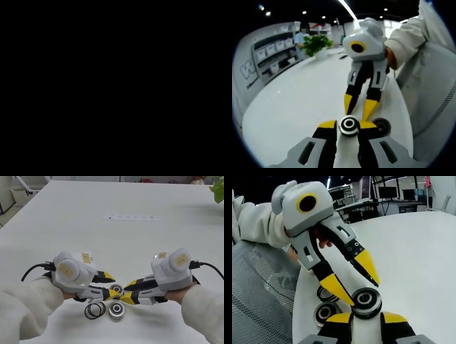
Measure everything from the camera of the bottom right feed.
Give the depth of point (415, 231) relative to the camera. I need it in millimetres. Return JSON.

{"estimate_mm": 285}

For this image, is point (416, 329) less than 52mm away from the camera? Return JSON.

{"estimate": false}

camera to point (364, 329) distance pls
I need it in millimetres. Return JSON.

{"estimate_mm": 101}

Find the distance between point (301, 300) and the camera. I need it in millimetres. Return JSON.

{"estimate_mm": 176}

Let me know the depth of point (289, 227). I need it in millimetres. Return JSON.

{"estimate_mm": 109}

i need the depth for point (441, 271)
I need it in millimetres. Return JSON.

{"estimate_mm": 122}

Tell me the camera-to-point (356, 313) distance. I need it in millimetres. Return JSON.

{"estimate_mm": 114}

